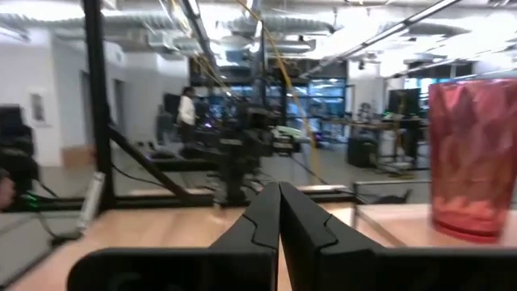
### the 3d offset from hand to the tumbler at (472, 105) in hand frame
Use m.
Right: 0.185 metres / up: 0.009 metres / forward: 0.137 metres

